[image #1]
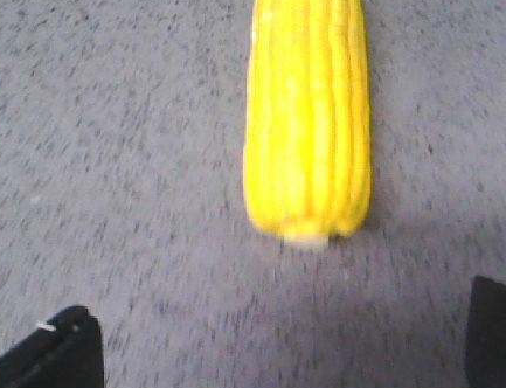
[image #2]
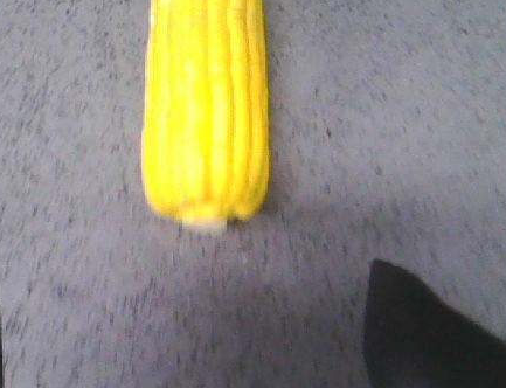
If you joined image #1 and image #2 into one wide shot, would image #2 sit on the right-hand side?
yes
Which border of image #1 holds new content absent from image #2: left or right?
left
